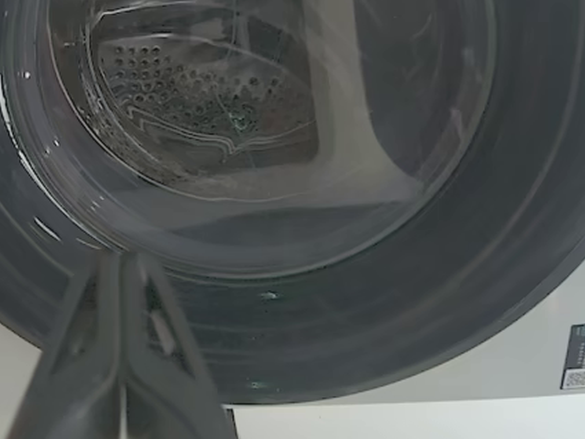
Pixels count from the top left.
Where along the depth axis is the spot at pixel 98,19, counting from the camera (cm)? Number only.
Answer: 41.9
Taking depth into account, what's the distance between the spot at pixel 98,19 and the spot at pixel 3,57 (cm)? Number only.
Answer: 6.7
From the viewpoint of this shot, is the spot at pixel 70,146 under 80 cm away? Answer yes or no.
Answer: yes
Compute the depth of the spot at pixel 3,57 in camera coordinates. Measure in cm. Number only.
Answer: 40.1
